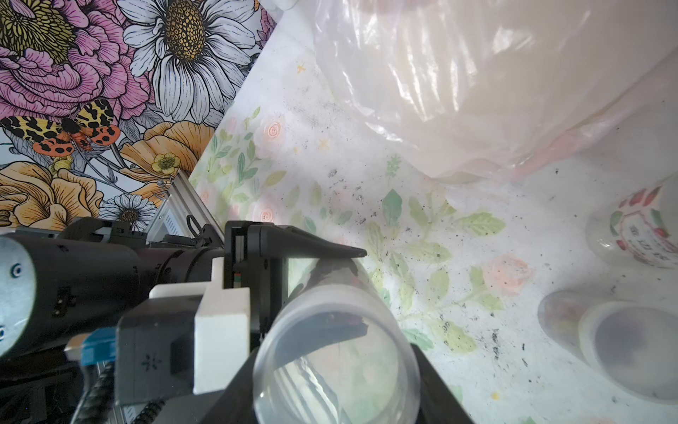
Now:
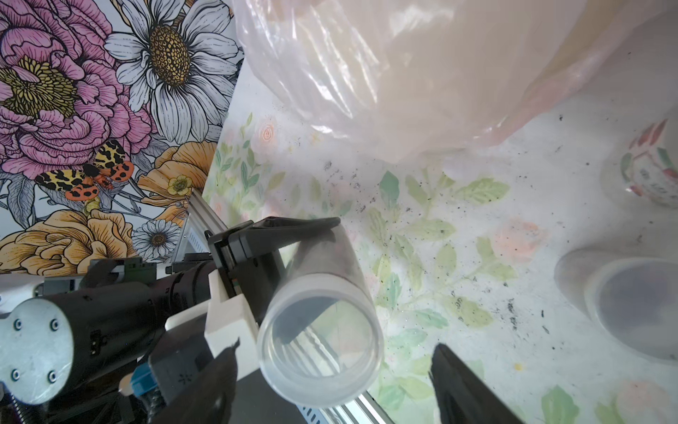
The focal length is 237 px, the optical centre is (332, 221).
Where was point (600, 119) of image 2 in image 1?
[589, 179]
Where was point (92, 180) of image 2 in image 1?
[69, 136]
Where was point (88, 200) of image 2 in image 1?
[59, 157]
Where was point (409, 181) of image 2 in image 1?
[412, 202]
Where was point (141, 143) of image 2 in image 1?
[134, 110]
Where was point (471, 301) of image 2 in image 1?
[458, 327]
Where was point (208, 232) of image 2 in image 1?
[191, 218]
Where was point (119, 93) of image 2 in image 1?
[122, 53]
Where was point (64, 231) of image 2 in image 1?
[21, 186]
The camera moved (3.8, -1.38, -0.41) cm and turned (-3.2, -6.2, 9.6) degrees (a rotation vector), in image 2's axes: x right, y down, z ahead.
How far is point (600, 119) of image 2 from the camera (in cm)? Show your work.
Same point in image 1: (589, 179)
Lens distortion: small, but non-square pixels can throw off triangulation
Depth ≈ 23.1 cm
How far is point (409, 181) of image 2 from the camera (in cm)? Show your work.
Same point in image 1: (412, 202)
Lens distortion: small
Corrected for the turn = (412, 202) rotated by (3.2, 6.2, -9.6) degrees = (437, 172)
Parallax in x = 437 − 409 = 28 px
Pixels from centre = 437 − 332 = 105 px
Depth = (focal length × move right − pixels from centre × move ahead) / parallax = (237 × 3.8 − 105 × (-0.41)) / 28 = (900.6 − (-43.05)) / 28 = 943.65 / 28 = 33.7 cm
